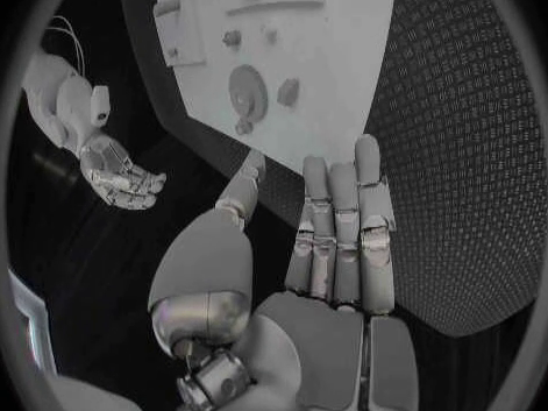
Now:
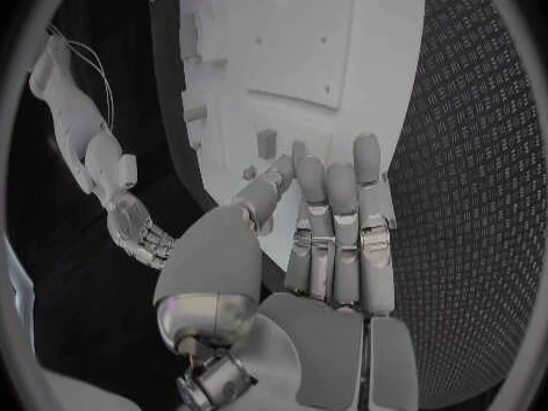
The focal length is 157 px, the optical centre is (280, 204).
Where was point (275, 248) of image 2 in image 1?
[271, 139]
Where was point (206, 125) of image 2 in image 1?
[180, 19]
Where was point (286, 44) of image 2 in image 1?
out of view
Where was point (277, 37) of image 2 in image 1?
out of view
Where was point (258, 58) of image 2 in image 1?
out of view
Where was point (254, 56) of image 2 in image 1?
out of view
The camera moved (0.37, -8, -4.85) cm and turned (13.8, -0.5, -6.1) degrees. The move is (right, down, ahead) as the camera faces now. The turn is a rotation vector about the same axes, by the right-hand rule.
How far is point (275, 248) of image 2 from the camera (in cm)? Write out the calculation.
In image 1: (271, 139)
Lens distortion: too large to triangulate
Estimated depth: about 26.3 cm
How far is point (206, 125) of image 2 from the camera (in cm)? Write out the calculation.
In image 1: (180, 19)
Lens distortion: too large to triangulate
Estimated depth: about 23.4 cm
